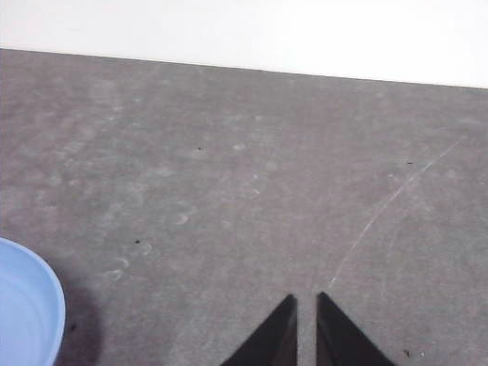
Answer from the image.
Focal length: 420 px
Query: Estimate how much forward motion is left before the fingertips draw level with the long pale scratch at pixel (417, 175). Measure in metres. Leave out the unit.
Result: 0.319
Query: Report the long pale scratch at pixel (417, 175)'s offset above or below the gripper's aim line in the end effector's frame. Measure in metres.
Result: 0.057 down
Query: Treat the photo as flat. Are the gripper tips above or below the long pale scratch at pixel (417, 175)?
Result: below
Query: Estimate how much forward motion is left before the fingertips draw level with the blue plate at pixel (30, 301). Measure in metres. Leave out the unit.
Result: 0.105
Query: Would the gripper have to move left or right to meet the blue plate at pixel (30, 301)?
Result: left
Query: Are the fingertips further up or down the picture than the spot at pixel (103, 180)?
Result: down
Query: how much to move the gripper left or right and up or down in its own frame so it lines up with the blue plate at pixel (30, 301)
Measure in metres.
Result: 0.159 left; 0.068 down
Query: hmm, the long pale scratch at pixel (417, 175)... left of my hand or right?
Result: right
